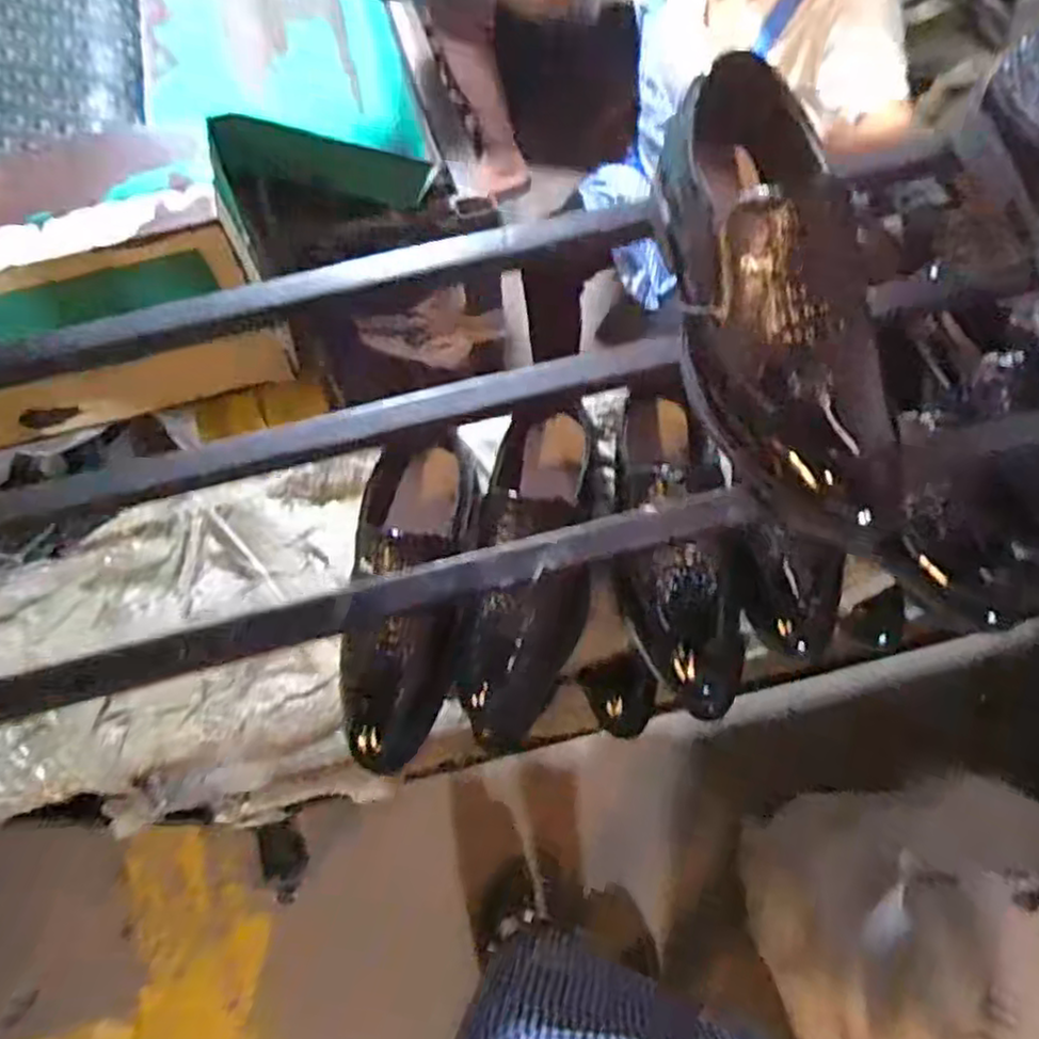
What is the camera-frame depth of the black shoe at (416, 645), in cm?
58.1
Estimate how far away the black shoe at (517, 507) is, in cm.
61.4
